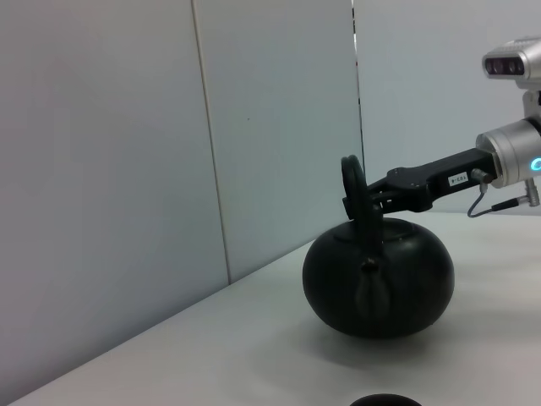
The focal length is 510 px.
Q: the camera and the teapot near column 381, row 283 more than 700 millimetres apart? (Y/N)
A: N
Q: How far away does pixel column 198, row 44 sit from the point where this was shot? I need it in mm. Number only.
A: 614
Q: I'm trying to figure out if pixel column 199, row 322 or pixel column 51, row 245 is closer to the camera. Which?
A: pixel column 51, row 245
Q: Find the distance between pixel column 214, row 222 and the camera. I need it in mm. Number only.
A: 657
Q: Measure the teapot near column 381, row 283 to pixel column 198, row 44, straight line. I need it in mm. Number only.
A: 368
